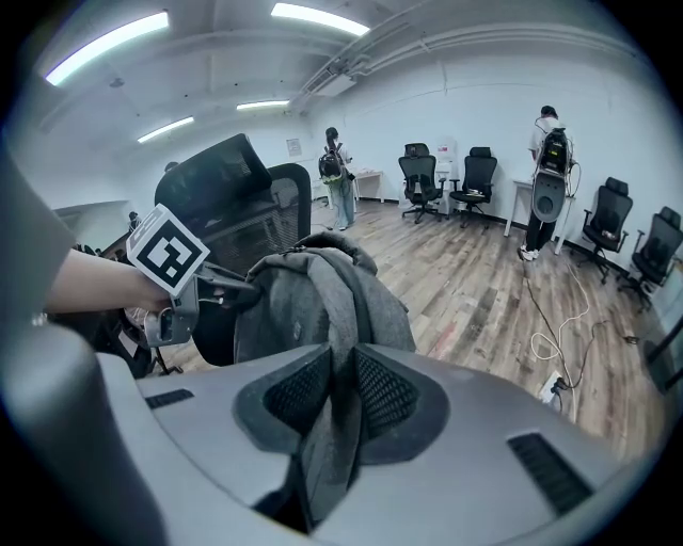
So how much further back is the point at (449, 340) than the chair located at (229, 176), then? Use m.
by 0.51 m
How much farther off is the point at (276, 124) than the point at (369, 219)? Use m.
The gap is 0.95 m.
Find the distance between the chair located at (229, 176) and the point at (276, 124). Use m.
Close to 5.90 m.
How far is the point at (369, 219) to the point at (354, 155)? Use m.
It's about 2.30 m.
Nearer to camera: the point at (354, 155), or the point at (305, 161)?
Going with the point at (354, 155).
Which of the point at (427, 321) and the point at (338, 199) is the camera farther from?
The point at (338, 199), I'd say.
In the actual world, the point at (449, 340) is how far from the point at (427, 321)? Use m.
About 0.20 m apart.
